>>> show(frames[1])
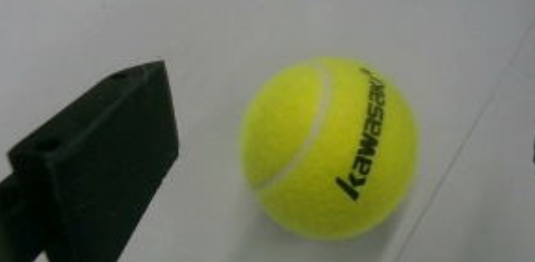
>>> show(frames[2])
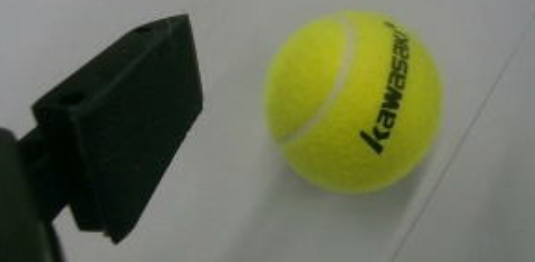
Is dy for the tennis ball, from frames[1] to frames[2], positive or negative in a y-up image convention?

positive

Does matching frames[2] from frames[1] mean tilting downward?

yes

